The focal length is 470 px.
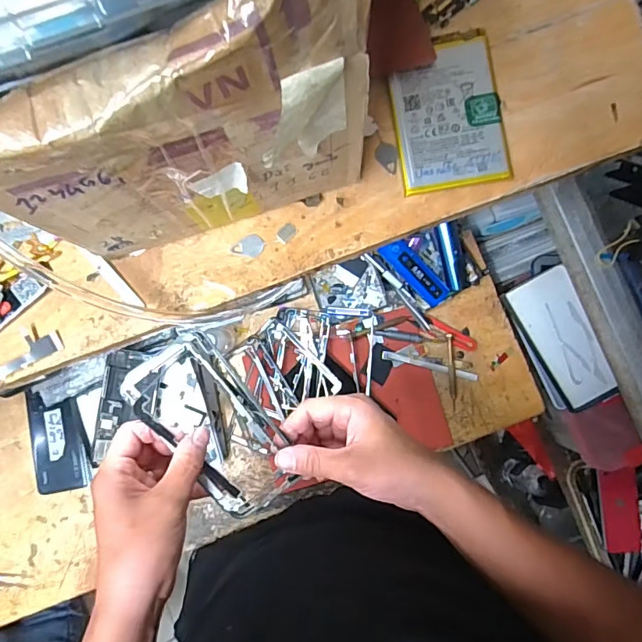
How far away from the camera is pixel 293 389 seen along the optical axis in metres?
0.663

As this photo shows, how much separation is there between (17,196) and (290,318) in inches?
19.54

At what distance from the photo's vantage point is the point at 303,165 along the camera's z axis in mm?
245

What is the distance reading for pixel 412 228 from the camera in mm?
299

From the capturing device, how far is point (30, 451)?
68.8 centimetres

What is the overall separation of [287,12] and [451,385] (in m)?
0.606

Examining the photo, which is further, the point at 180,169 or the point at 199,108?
the point at 180,169

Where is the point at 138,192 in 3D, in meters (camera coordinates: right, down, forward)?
(-0.084, -0.059, 0.219)

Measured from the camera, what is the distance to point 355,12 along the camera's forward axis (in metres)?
0.152

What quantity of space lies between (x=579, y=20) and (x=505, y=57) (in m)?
0.052

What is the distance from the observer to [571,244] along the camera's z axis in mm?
470

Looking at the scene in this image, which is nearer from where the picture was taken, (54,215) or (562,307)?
(54,215)

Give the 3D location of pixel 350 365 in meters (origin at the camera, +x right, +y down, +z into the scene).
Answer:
(0.041, 0.062, 0.670)

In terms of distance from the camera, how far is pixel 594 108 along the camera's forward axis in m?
0.300

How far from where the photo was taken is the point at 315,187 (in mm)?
280

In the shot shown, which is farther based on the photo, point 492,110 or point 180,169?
point 492,110

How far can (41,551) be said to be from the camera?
67.7 cm

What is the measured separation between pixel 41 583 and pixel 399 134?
762 mm

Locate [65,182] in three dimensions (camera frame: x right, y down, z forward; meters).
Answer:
(-0.104, -0.056, 0.192)

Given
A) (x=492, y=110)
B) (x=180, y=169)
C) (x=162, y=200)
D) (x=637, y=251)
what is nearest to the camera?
(x=180, y=169)

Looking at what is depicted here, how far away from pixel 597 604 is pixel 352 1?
388mm

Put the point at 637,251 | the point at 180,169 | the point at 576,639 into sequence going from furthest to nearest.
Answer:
the point at 637,251
the point at 576,639
the point at 180,169

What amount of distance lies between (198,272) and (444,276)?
45.7 cm
